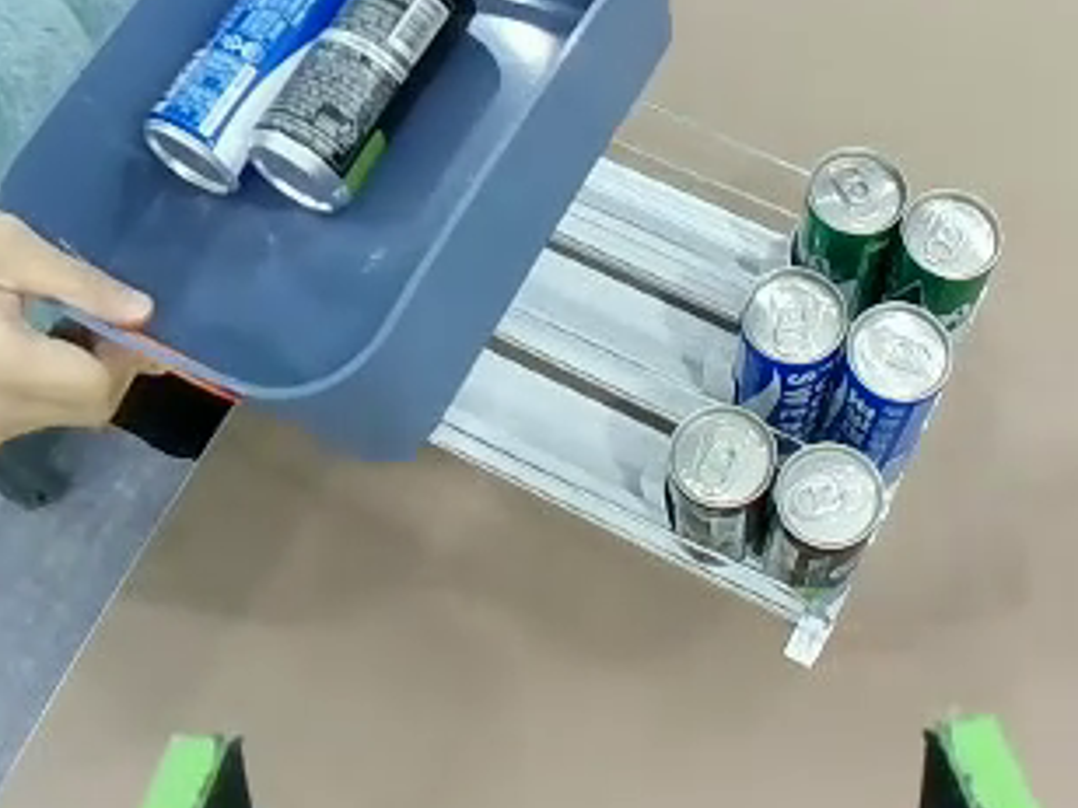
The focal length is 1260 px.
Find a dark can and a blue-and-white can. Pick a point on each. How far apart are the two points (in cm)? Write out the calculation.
Dark can: at (719, 452), depth ≈ 58.9 cm
Blue-and-white can: at (901, 348), depth ≈ 58.5 cm
Offset in the image plane ≈ 10.0 cm
Depth offset = 58.9 - 58.5 = 0.4 cm
Total distance = √(offset in the image plane² + depth offset²) = √(10.0² + 0.4²) = 10.0 cm
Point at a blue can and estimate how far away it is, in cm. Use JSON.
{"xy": [201, 131], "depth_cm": 54.0}
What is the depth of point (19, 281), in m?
0.46
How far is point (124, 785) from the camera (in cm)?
66.2
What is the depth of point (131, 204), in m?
0.58
